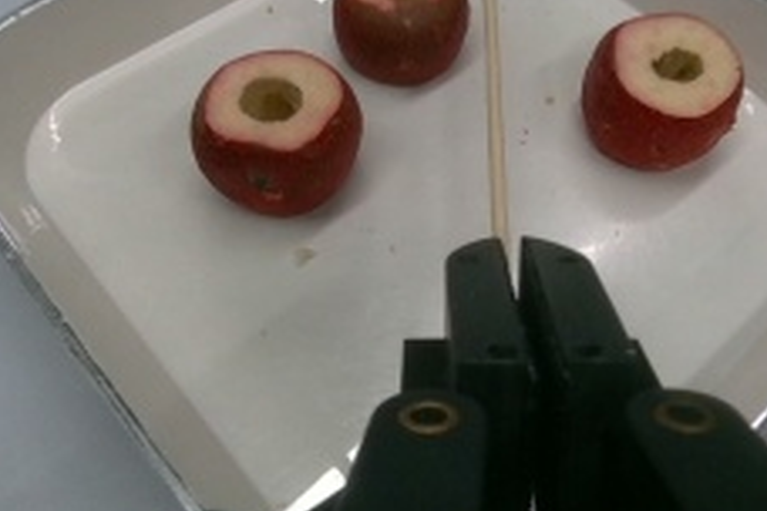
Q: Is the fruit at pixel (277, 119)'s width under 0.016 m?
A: no
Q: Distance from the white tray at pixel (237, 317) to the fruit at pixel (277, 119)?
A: around 0.038 m
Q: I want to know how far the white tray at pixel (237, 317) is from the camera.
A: around 0.132 m
